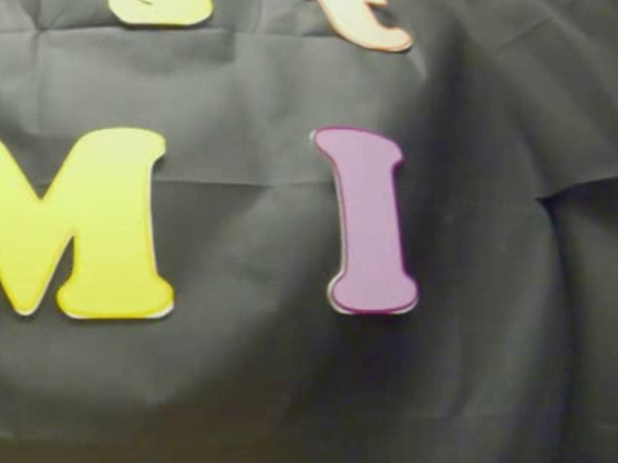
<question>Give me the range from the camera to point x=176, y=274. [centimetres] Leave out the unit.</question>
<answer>59.5</answer>
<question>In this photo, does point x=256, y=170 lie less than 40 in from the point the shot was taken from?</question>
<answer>yes</answer>
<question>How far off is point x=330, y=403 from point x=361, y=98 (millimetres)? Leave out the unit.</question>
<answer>546</answer>
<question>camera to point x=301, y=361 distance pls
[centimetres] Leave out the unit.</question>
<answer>61.0</answer>
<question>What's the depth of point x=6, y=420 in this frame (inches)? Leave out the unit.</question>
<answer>17.8</answer>
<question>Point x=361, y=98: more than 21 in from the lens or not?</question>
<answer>yes</answer>
